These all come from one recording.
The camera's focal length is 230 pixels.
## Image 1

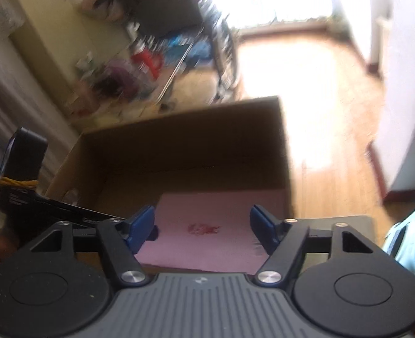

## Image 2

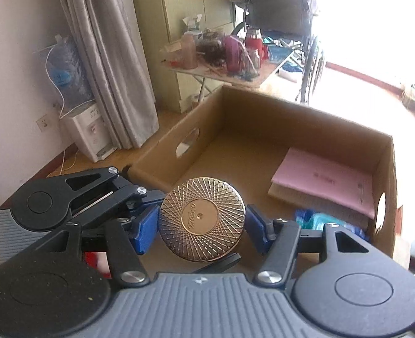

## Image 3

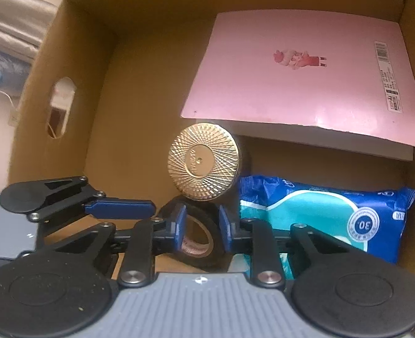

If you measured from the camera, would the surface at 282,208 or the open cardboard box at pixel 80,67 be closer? the surface at 282,208
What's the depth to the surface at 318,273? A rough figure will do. 6 cm
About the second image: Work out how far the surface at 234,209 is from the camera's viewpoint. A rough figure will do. 13 cm
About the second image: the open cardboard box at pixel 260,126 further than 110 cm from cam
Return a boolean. false
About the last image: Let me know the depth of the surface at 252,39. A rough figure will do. 19 cm
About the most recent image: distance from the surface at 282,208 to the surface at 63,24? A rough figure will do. 32 cm
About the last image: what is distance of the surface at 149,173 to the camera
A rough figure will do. 25 cm
